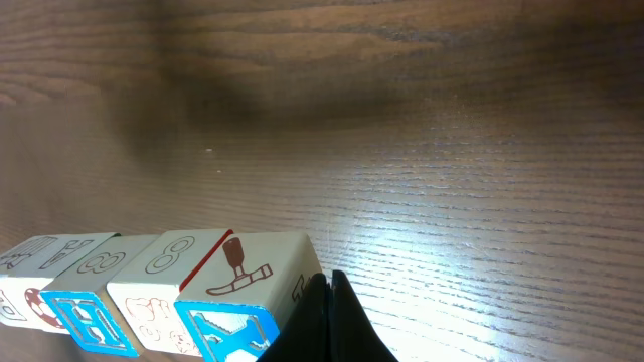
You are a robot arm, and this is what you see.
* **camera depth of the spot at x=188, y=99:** 9.6 inches
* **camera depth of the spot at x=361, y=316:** 2.6 inches
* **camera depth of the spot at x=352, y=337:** 2.3 inches
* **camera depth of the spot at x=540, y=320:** 6.2 inches
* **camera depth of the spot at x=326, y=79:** 7.6 inches
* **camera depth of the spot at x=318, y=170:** 8.0 inches
